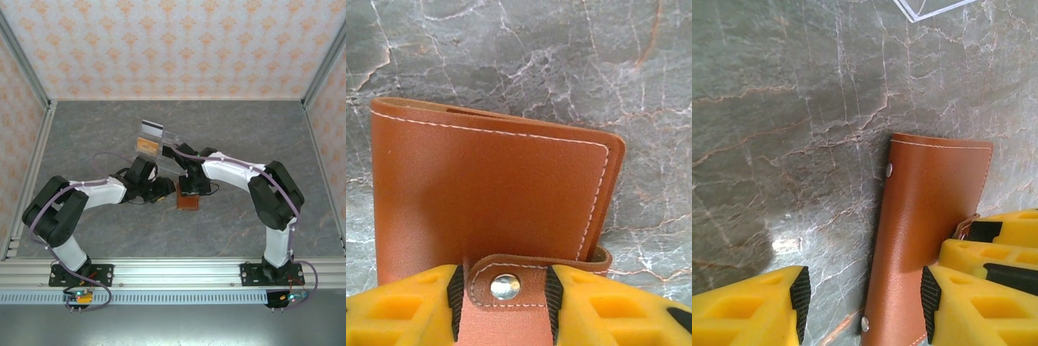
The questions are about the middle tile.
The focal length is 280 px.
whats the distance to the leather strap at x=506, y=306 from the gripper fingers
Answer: Measured at the fingertips, my distance to the leather strap at x=506, y=306 is 0.4 inches.
